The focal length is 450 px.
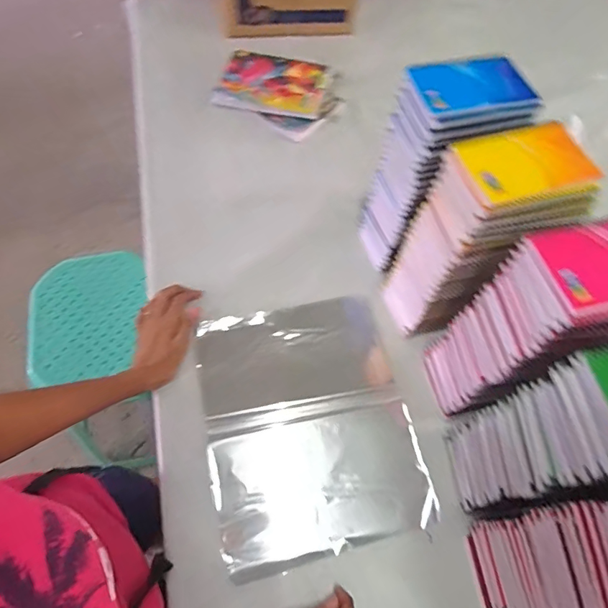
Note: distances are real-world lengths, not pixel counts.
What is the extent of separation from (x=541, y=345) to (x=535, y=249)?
0.283 feet

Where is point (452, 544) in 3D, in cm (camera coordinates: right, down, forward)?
(17.2, 27.9, 52.4)

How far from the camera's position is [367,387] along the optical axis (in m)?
0.61

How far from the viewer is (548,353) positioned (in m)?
0.41

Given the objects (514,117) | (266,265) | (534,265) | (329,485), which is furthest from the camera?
(266,265)

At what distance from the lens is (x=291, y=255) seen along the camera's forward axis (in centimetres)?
70.8

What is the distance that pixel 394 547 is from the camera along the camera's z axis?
1.718 ft

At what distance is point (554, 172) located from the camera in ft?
1.43

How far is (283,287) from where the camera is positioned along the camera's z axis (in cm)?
68.6

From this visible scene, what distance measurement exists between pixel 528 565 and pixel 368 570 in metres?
0.17

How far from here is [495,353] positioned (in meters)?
0.47

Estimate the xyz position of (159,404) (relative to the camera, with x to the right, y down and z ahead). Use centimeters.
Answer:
(-18.5, 13.0, 57.9)

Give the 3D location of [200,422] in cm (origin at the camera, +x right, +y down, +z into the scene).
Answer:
(-13.1, 15.1, 57.4)

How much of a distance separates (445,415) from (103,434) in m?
1.01

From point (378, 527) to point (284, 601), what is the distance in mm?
131

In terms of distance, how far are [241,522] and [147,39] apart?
0.89m

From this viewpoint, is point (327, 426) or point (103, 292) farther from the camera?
point (103, 292)

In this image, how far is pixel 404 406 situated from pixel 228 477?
0.24 meters

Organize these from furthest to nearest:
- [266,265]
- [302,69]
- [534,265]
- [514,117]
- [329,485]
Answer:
1. [302,69]
2. [266,265]
3. [329,485]
4. [514,117]
5. [534,265]

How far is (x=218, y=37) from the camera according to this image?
90.4 centimetres

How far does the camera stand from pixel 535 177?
0.43m

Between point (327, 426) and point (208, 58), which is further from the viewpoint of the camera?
point (208, 58)

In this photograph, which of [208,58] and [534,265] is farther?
[208,58]
